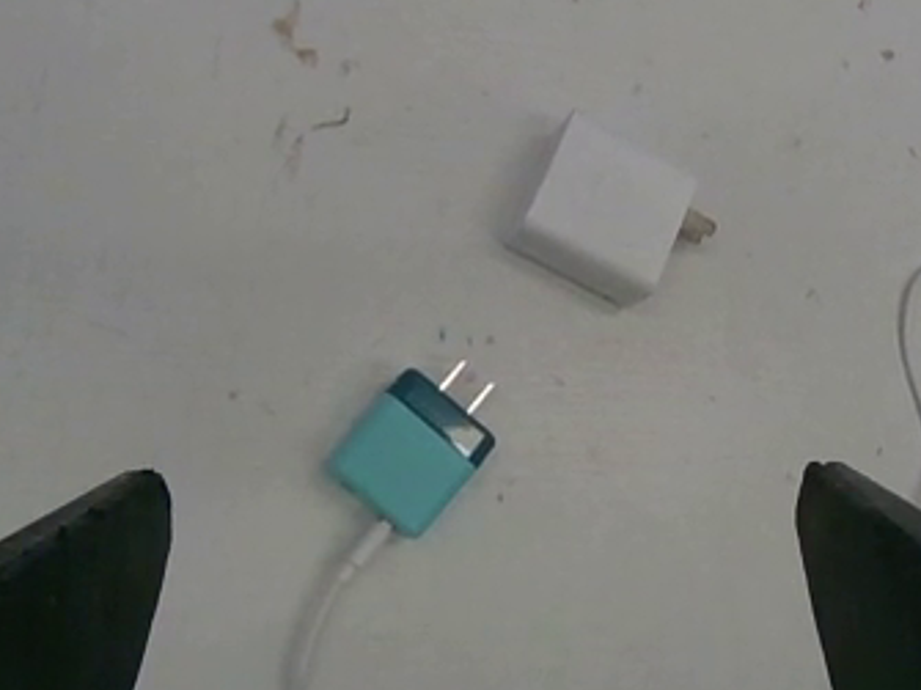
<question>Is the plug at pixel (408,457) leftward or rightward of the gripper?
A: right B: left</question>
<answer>B</answer>
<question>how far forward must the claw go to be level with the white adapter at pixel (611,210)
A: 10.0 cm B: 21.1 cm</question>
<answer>B</answer>
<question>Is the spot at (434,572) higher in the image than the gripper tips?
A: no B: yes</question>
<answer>A</answer>
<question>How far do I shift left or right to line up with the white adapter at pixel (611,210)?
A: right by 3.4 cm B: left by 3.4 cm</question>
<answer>A</answer>
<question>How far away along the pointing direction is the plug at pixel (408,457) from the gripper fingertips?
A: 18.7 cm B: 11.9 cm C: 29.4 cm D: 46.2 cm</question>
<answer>B</answer>
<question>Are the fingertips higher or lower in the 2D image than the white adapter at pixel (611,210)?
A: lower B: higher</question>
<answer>A</answer>
